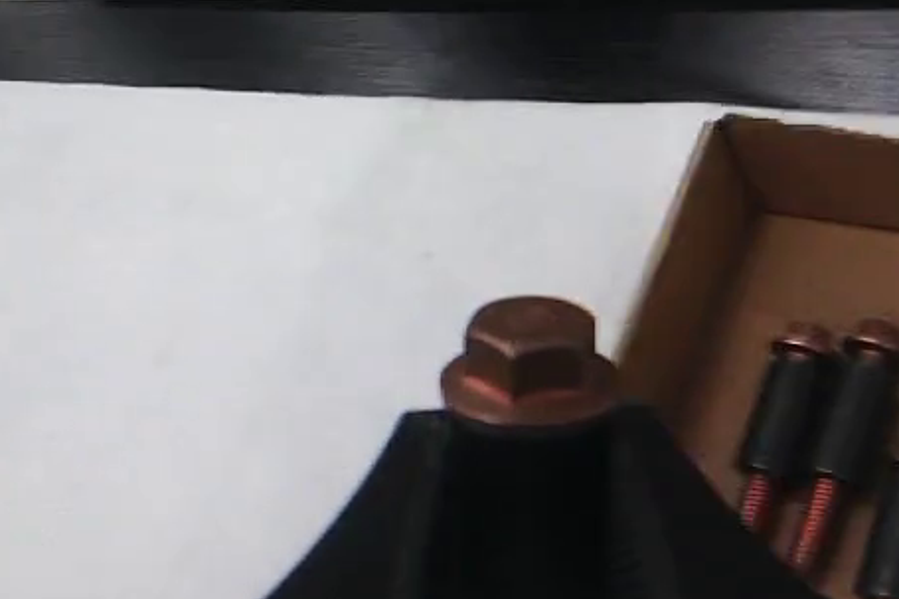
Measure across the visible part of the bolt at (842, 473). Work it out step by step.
Real size ~ 7.2 cm
Edges: (817, 570), (884, 320)
Size in pixels = sqrt((884 - 817)**2 + (570 - 320)**2) = 259 px
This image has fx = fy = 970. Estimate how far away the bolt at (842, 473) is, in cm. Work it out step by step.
Distance = focal length * real size / size in pixels = 970 * 7.2 / 259 = 27.0 cm
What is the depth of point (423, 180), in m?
0.381
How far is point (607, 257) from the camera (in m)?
0.332
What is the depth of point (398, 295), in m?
0.353
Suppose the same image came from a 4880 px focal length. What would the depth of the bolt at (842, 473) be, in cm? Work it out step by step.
Distance = focal length * real size / size in pixels = 4880 * 7.2 / 259 = 135.7 cm
